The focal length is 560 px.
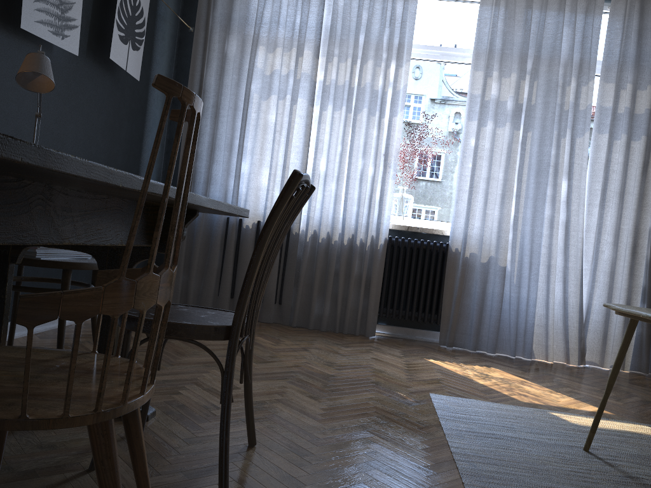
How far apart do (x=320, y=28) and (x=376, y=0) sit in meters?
0.45

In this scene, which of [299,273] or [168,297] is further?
[299,273]

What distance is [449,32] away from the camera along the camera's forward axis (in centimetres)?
439

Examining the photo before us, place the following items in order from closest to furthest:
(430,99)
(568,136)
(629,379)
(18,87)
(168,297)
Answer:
1. (168,297)
2. (18,87)
3. (629,379)
4. (568,136)
5. (430,99)

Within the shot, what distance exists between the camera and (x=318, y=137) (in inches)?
160

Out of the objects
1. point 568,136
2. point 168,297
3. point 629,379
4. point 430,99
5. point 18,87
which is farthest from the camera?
point 430,99

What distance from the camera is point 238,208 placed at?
6.03ft

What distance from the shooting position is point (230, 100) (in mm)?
4139

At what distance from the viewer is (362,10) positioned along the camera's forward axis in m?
4.02

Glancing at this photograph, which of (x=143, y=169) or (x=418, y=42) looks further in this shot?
(x=418, y=42)

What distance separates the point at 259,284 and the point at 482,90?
300 cm

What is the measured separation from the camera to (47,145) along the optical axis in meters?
2.86

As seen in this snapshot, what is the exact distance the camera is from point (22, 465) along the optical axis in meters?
1.40

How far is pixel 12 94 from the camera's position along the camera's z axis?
2.56 meters

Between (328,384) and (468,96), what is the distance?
8.04 feet

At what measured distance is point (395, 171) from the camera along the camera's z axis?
4.07 meters

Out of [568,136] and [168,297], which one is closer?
[168,297]

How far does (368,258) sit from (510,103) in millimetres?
1490

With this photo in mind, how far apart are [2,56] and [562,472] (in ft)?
9.02

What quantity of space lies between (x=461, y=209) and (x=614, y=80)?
1373 mm

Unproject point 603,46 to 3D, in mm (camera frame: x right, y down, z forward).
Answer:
(2114, -1573, 4295)

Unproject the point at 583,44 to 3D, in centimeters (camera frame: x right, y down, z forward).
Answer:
(178, -144, 389)

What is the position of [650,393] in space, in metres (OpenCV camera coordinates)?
(1.88, 0.81, 3.26)
